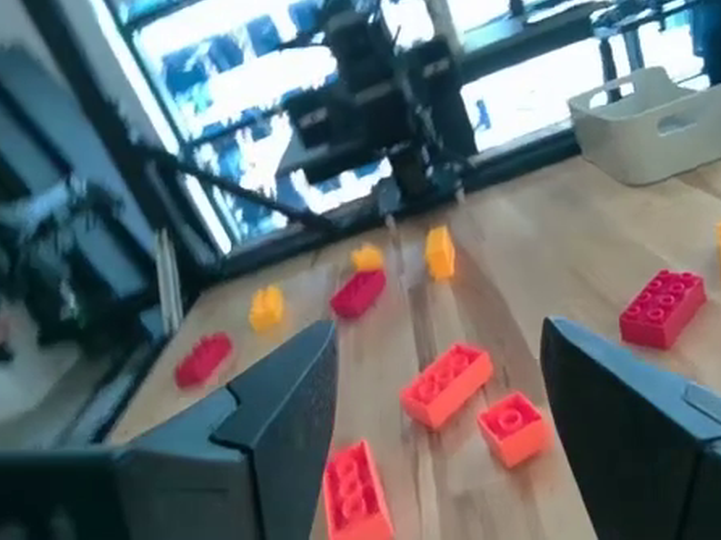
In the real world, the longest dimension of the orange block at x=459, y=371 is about 6.8 cm.
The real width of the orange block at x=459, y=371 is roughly 3.6 cm.
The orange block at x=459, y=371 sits 37.1 cm from the camera.
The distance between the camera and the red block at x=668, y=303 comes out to 35.2 cm.
